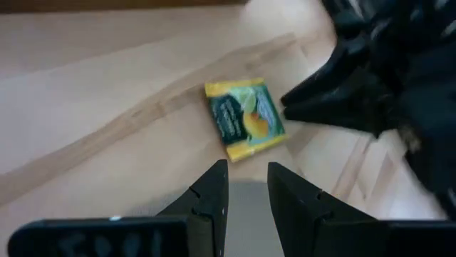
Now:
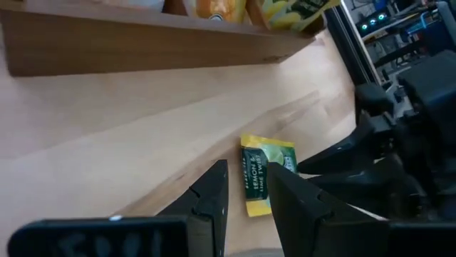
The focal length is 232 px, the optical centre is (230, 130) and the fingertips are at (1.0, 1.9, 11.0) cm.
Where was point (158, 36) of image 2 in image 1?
out of view
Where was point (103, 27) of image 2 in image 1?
out of view
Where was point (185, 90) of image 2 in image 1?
[136, 31]
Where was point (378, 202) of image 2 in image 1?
[354, 115]
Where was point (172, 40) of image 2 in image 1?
out of view
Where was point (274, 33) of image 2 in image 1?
out of view
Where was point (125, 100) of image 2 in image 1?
[68, 41]
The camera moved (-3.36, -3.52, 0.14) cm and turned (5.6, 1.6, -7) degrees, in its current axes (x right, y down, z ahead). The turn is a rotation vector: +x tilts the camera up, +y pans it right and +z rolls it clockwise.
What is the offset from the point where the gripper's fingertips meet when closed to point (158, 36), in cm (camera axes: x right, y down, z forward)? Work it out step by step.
In image 1: out of view, so can't triangulate
Depth ≈ 13.1 cm
Right of the camera = (x − centre x) × depth ÷ focal length = (158 − 230) × 13.1 ÷ 232 = -4.1 cm
Down from the camera = (y − centre y) × depth ÷ focal length = (36 − 130) × 13.1 ÷ 232 = -5.3 cm
Offset = (right, down, depth) − fingertips = (-4.1, -5.3, 13.1) − (1.0, 1.9, 11.0) = (-5.1, -7.2, 2.1) cm
Would the fingertips close on that exact spot? no
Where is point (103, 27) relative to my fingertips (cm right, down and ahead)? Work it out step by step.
In image 1: out of view, so can't triangulate
Depth ≈ 10.8 cm
Right of the camera = (x − centre x) × depth ÷ focal length = (103 − 230) × 10.8 ÷ 232 = -5.9 cm
Down from the camera = (y − centre y) × depth ÷ focal length = (27 − 130) × 10.8 ÷ 232 = -4.8 cm
Offset = (right, down, depth) − fingertips = (-5.9, -4.8, 10.8) − (1.0, 1.9, 11.0) = (-6.9, -6.7, -0.2) cm
Would the fingertips close on that exact spot? no
